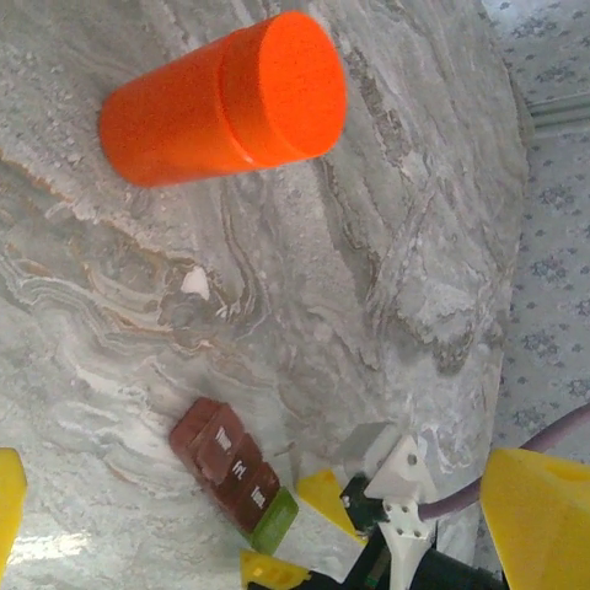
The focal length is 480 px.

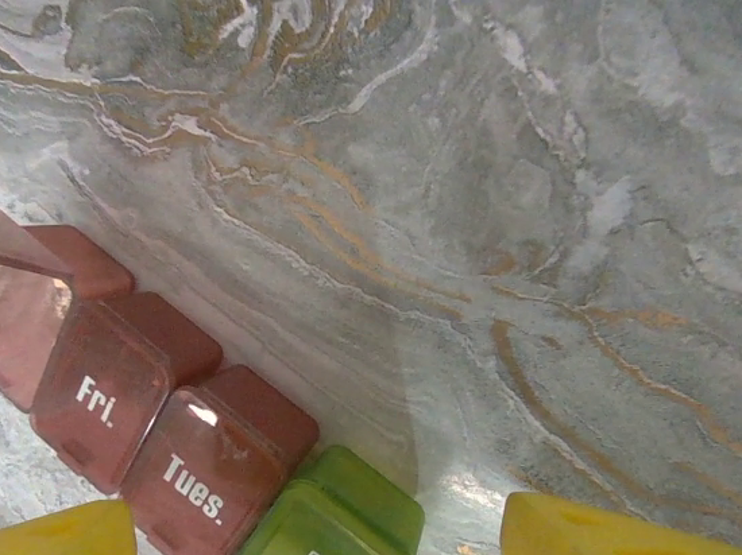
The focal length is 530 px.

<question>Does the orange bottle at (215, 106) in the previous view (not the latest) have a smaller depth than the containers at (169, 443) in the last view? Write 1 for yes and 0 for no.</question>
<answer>0</answer>
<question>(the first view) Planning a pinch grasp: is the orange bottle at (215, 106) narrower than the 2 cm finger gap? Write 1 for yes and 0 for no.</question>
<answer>0</answer>
